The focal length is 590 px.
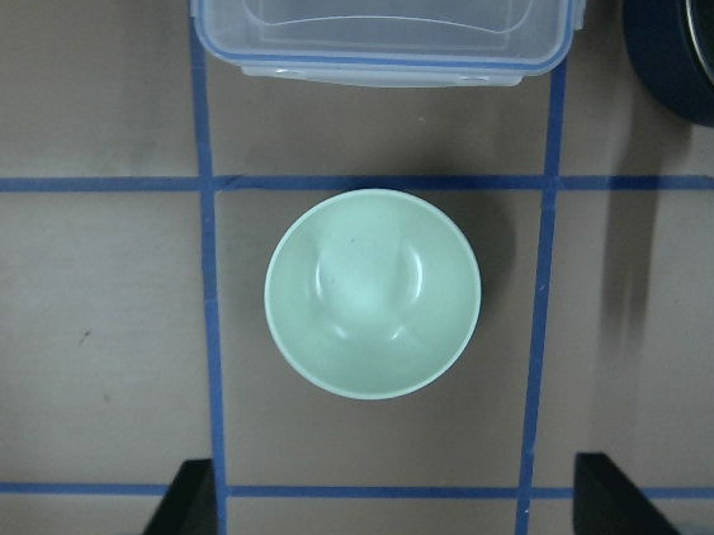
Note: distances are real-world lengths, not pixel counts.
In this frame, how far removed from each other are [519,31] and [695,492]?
0.38 metres

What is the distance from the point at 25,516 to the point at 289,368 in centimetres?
25.2

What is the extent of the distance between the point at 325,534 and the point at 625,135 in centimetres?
37.4

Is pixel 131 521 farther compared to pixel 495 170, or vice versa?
pixel 131 521

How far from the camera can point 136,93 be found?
39.2 cm

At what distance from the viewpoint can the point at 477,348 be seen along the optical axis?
0.44 m

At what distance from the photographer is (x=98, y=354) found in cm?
43.8

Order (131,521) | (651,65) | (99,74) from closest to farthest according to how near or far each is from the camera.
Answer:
(651,65) → (99,74) → (131,521)

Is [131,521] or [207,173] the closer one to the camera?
[207,173]

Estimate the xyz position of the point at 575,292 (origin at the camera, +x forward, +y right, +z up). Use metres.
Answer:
(0.425, 0.156, -0.018)

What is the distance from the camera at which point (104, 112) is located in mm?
395

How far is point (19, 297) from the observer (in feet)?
1.40

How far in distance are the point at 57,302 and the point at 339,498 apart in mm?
261

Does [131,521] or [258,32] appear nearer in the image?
[258,32]

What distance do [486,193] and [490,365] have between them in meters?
0.13

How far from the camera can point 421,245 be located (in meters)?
0.41

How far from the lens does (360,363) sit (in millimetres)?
407

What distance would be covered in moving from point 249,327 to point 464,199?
0.593ft

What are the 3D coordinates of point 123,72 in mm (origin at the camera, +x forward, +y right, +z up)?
(389, -156, 130)

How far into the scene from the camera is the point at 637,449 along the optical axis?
45.5 centimetres

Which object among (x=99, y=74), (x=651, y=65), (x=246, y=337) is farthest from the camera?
(x=246, y=337)

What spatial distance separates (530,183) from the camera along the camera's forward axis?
406 mm

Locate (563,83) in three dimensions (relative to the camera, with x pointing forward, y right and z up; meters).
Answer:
(0.390, 0.137, 0.122)
